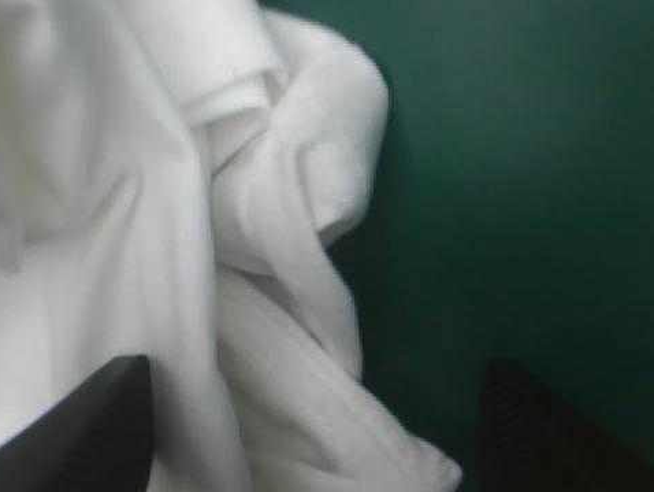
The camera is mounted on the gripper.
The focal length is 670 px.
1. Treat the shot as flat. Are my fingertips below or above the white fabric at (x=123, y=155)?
below
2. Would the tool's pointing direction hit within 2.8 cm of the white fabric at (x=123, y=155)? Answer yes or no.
no
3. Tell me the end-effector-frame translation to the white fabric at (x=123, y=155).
3.4 cm to the left; 4.4 cm up; 1.2 cm forward
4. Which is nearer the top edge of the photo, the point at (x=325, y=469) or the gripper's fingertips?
the gripper's fingertips
